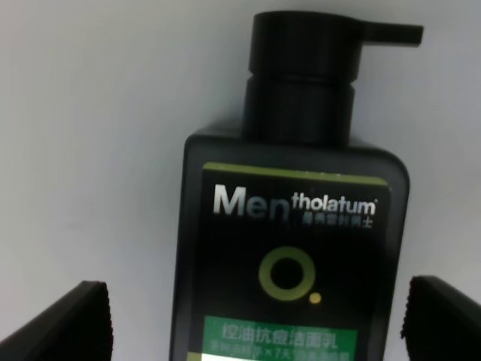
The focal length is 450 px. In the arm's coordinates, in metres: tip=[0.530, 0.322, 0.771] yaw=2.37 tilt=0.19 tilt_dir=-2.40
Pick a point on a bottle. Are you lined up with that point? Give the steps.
Bottle: at (289, 248)
Going straight down, the gripper lands at: (256, 287)
Offset right in the image ≈ 0.009 m
Offset up in the image ≈ 0.012 m
Image right, in the arm's axes = (cos(yaw), sin(yaw)) = (cos(2.37), sin(2.37)) = (-0.717, 0.697)
Image up, in the arm's axes = (-sin(yaw), cos(yaw)) = (-0.697, -0.717)
Move = offset right × image right + offset up × image up = 0.009 × (-0.717, 0.697) + 0.012 × (-0.697, -0.717) = (-0.015, -0.002) m
Goal = tip + move = (0.530, 0.322) + (-0.015, -0.002) = (0.515, 0.320) m
Distance to move = √((-0.015)² + (-0.002)²) = 0.015 m
Lined up (within 0.02 m)? 0.015 < 0.02, so yes
